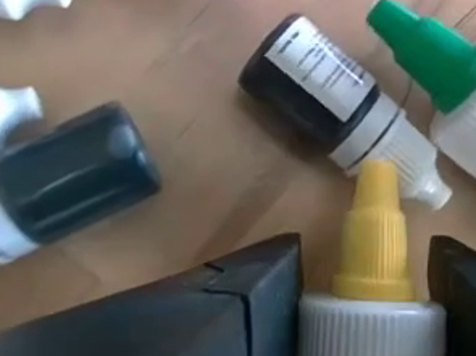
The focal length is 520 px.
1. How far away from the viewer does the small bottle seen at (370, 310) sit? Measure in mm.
78
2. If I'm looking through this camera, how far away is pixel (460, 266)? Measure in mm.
83
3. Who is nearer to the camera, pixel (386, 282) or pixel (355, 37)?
pixel (386, 282)
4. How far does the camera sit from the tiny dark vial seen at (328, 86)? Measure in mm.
90
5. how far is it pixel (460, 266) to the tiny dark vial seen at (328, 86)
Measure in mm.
38
